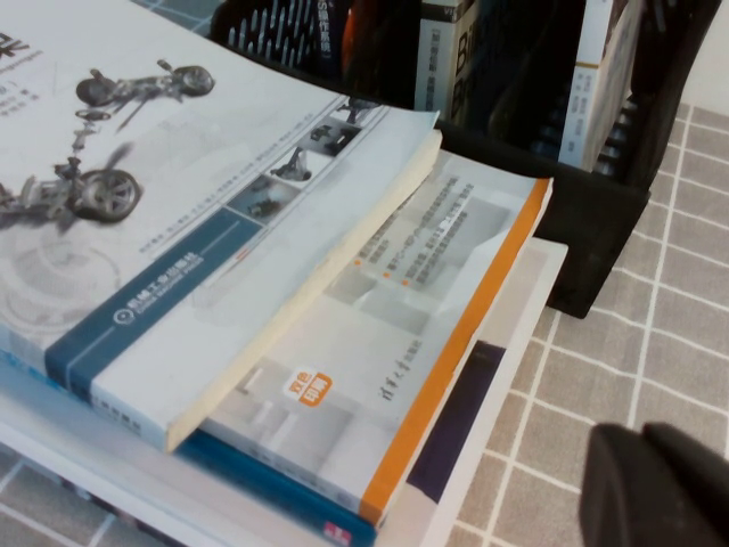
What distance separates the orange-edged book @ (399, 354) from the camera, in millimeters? About 262 millimeters
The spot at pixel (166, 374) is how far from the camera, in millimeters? About 229 millimeters
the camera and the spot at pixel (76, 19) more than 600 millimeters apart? Nope
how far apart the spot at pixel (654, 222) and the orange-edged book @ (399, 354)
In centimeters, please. About 27.7 centimeters
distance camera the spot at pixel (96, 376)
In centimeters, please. About 22.7 centimeters
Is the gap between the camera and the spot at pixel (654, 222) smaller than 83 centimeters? Yep
